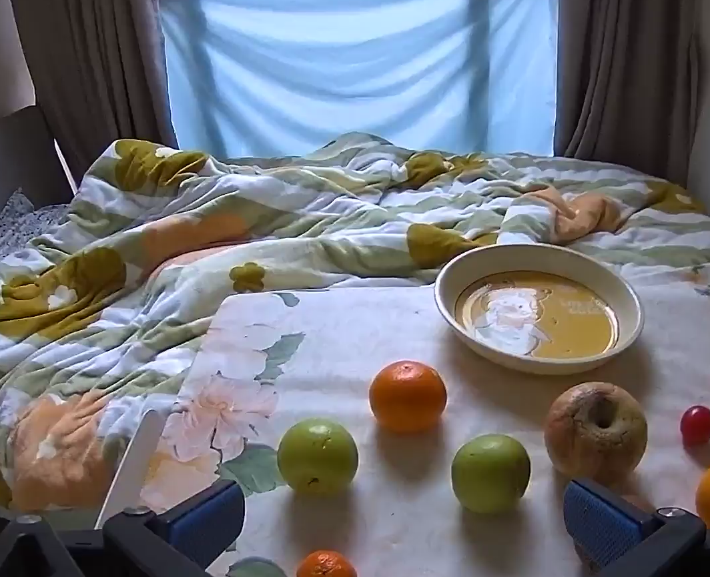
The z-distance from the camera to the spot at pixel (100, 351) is 804 millimeters.
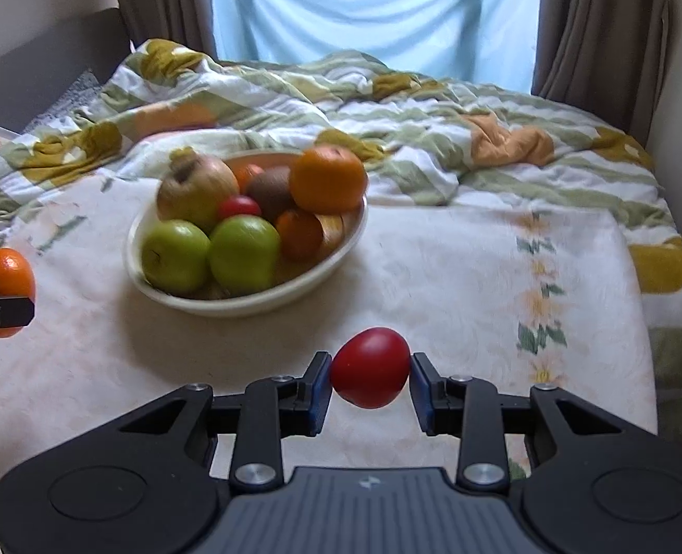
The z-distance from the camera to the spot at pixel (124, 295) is 281 millimeters.
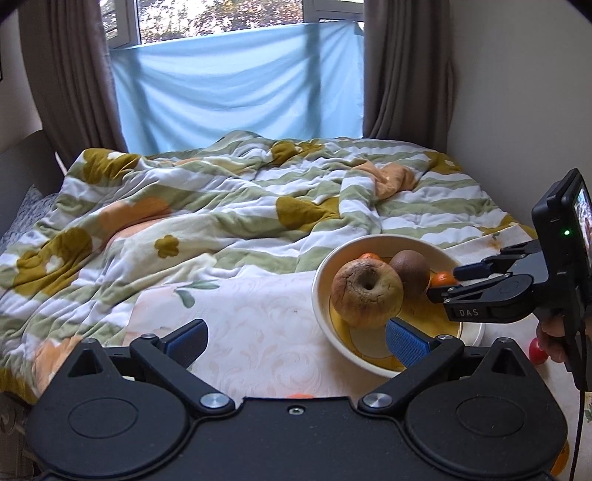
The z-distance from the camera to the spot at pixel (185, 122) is 1228 millimeters.
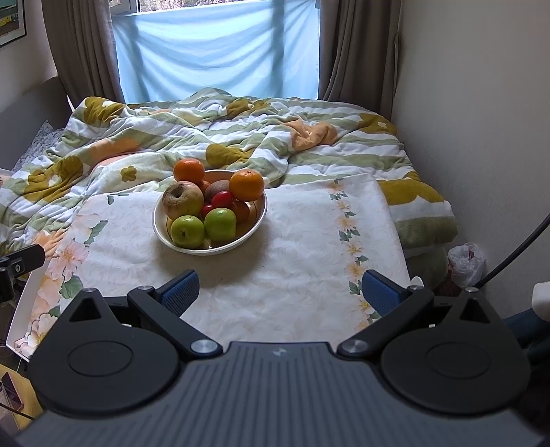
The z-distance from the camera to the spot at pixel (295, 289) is 344 millimeters.
